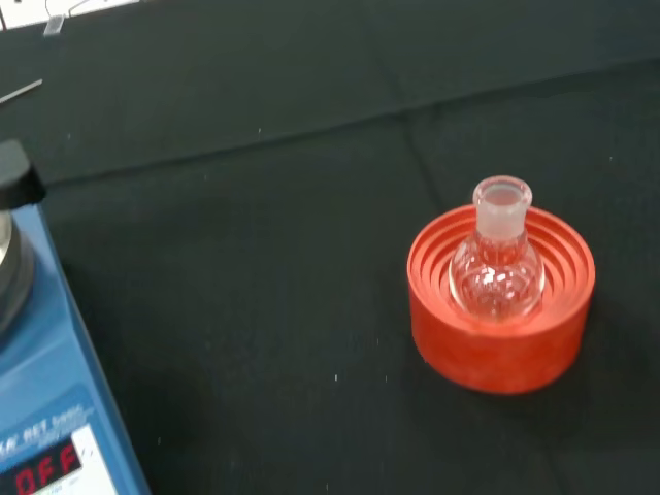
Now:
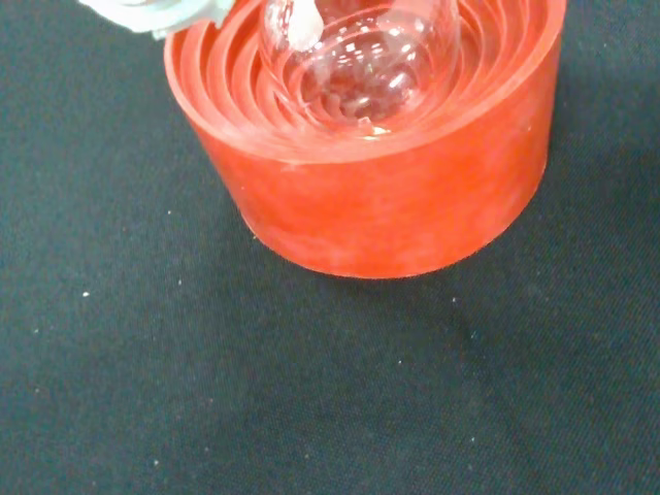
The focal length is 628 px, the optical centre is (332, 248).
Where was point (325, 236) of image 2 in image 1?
[471, 367]
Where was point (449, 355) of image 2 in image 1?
[527, 434]
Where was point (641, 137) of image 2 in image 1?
[632, 340]
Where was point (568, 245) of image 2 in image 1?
[590, 390]
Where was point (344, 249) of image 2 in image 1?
[479, 374]
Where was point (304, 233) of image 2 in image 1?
[461, 363]
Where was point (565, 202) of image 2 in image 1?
[590, 367]
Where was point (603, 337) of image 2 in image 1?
[602, 436]
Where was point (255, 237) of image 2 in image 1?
[425, 360]
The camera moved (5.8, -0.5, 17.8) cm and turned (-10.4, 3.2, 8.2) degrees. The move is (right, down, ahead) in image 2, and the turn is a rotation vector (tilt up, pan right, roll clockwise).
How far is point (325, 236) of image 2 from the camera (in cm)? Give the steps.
Match in image 1: (471, 367)
Lens distortion: small
With the camera's turn undone = (471, 367) rotated by (10.4, -3.2, -8.2) degrees = (440, 233)
Parallax in x = 440 - 325 = 115 px
Pixels from centre = 440 - 332 = 108 px
Depth = (focal length * move right - pixels from centre * move ahead) / parallax = (628 * 5.8 - 108 * 17.8) / 115 = (3642.4 - 1922.4) / 115 = 1720 / 115 = 15.0 cm
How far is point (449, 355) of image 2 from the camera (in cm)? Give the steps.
Match in image 1: (527, 434)
Lens distortion: small
With the camera's turn undone = (527, 434) rotated by (10.4, -3.2, -8.2) degrees = (499, 288)
Parallax in y = 288 - 355 = -67 px
Pixels from centre = 288 - 248 = 40 px
Depth = (focal length * move down - pixels from centre * move ahead) / parallax = (628 * (-0.5) - 40 * 17.8) / (-67) = (-314 - 712) / (-67) = -1026 / (-67) = 15.3 cm
